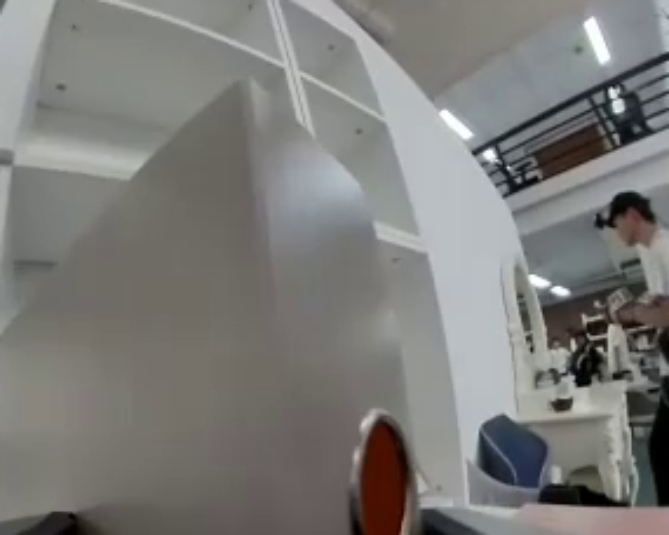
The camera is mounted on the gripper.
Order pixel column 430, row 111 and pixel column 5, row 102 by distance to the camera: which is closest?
Pixel column 5, row 102.
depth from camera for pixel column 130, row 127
Roughly 622 mm from the viewpoint.
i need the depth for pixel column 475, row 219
About 1904 mm.
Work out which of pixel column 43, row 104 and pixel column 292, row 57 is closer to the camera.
It looks like pixel column 43, row 104 is nearer.
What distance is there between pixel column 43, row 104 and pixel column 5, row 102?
My estimate is 347 mm.
